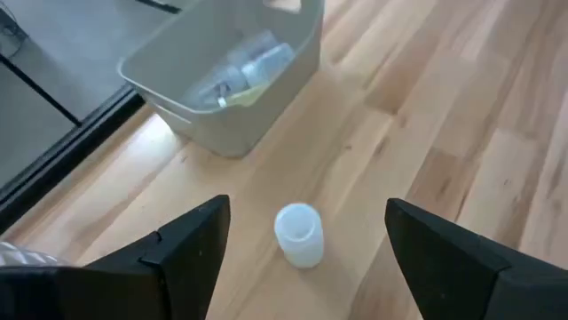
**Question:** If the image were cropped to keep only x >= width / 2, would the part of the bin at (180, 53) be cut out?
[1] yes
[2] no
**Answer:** [1] yes

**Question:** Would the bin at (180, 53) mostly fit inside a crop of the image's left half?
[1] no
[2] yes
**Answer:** [2] yes

